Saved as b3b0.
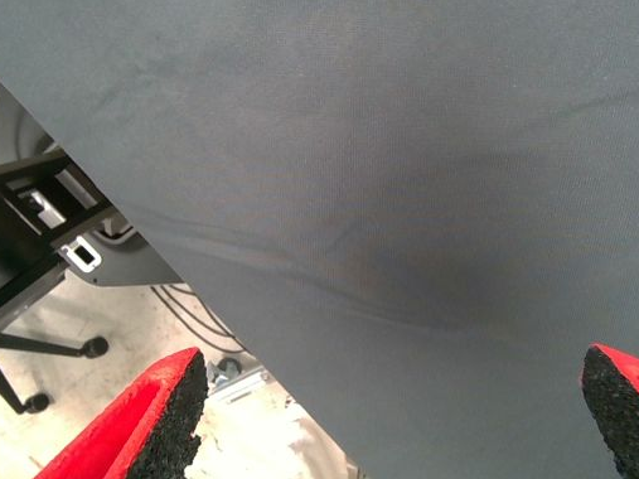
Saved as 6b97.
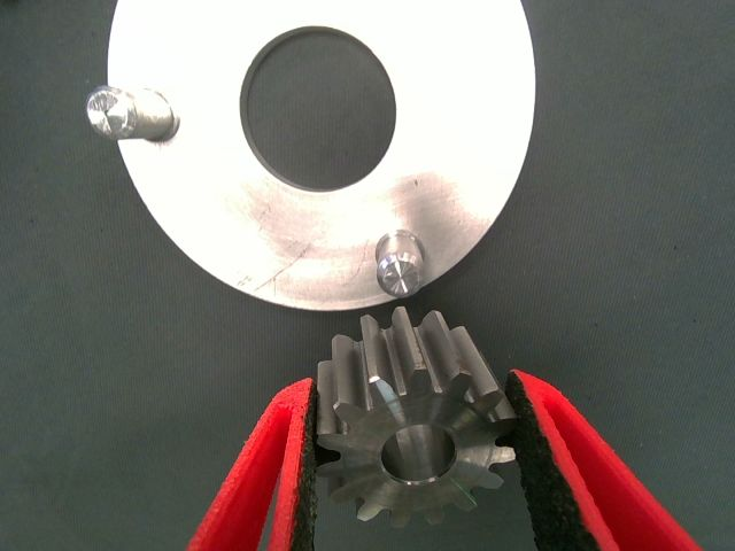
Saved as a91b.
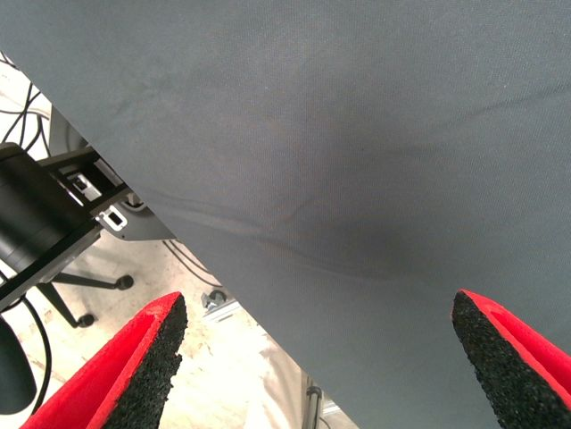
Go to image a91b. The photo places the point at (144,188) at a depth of 23 cm.
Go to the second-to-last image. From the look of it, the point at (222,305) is 17 cm from the camera.
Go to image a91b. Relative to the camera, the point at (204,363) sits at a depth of 171 cm.
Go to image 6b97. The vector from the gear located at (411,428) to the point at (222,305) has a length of 11 cm.
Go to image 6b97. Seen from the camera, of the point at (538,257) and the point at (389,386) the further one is the point at (538,257).
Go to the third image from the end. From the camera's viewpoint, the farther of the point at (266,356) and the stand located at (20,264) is the stand located at (20,264).
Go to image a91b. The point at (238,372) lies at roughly 170 cm from the camera.
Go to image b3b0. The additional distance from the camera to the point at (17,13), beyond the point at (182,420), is 13 cm.
